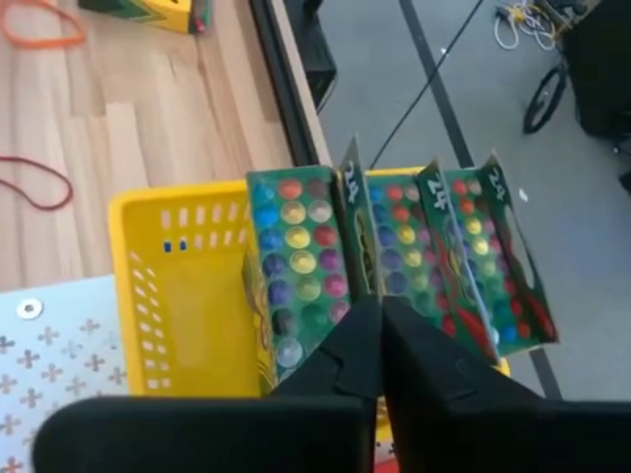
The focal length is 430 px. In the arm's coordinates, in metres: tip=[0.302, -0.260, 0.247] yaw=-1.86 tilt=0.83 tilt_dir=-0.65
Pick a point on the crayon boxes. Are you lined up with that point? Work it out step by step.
Crayon boxes: pixel (368, 284)
Going straight down, the gripper lands at: (240, 384)
Gap right in the picture ≈ 0.002 m
Gap up in the picture ≈ 0.012 m
Picture right, in the arm's axes = (cos(yaw), sin(yaw)) = (cos(-1.86), sin(-1.86)) = (-0.285, -0.958)
Picture up, in the arm's axes = (-sin(yaw), cos(yaw)) = (0.958, -0.285)
Move = gap right * picture right + gap up * picture up = 0.002 * (-0.285, -0.958) + 0.012 * (0.958, -0.285) = (0.011, -0.005) m
New position = tip + move = (0.302, -0.260) + (0.011, -0.005) = (0.313, -0.265) m
Length of the move = sqrt(0.011^2 + (-0.005)^2) = 0.012 m
Lined up (within 0.02 m)? 0.012 < 0.02, so yes
